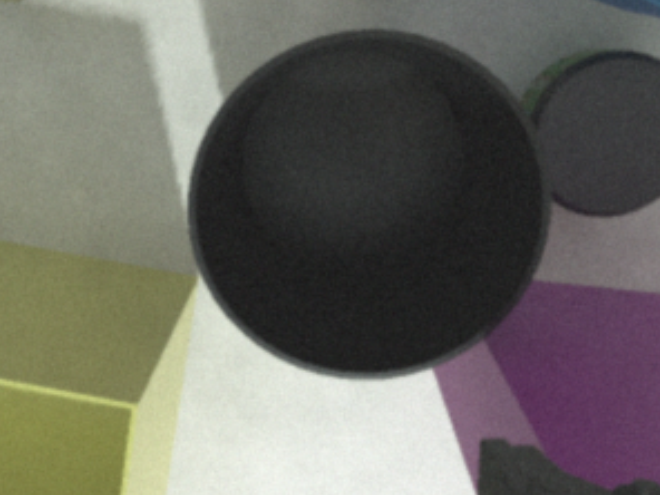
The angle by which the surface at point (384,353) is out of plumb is 2°.
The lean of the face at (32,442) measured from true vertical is 90°.
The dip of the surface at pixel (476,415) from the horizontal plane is 90°.
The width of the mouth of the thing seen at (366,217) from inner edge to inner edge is 5 in.
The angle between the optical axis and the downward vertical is 17°.
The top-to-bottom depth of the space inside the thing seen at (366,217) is 5 in.
